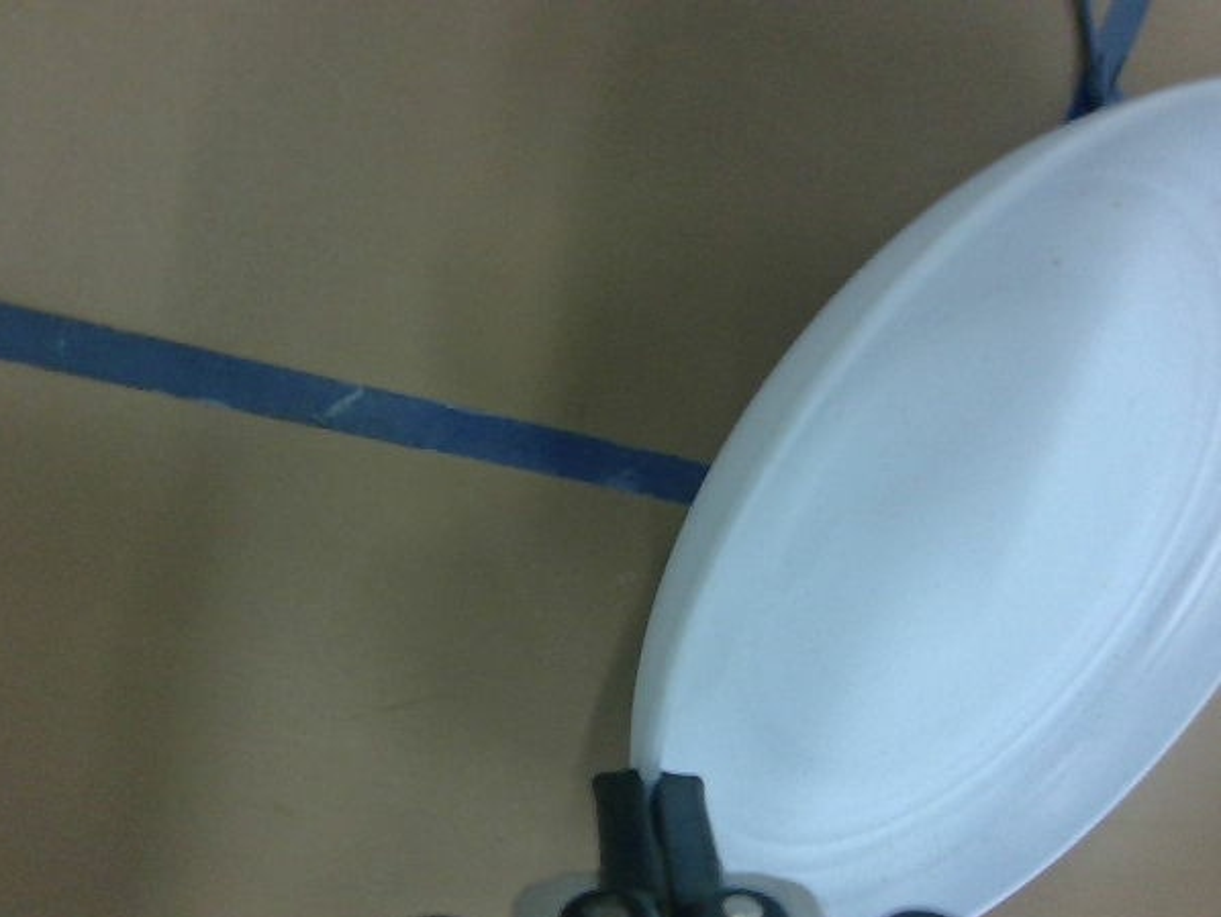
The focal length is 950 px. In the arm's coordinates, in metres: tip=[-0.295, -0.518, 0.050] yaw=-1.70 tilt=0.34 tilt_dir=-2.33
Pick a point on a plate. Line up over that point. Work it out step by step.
Plate: at (932, 634)
Spot straight below the gripper: (557, 673)
Error right in the picture ≈ 0.086 m
Error up in the picture ≈ 0.003 m
Picture right, in the arm's axes = (cos(yaw), sin(yaw)) = (cos(-1.70), sin(-1.70)) = (-0.129, -0.992)
Picture up, in the arm's axes = (-sin(yaw), cos(yaw)) = (0.992, -0.129)
Move = error right * picture right + error up * picture up = 0.086 * (-0.129, -0.992) + 0.003 * (0.992, -0.129) = (-0.008, -0.086) m
Target = tip + move = (-0.295, -0.518) + (-0.008, -0.086) = (-0.303, -0.604) m
Distance to move = sqrt((-0.008)^2 + (-0.086)^2) = 0.086 m
Lined up to begin with (within 0.02 m)? 0.086 >= 0.02, so no
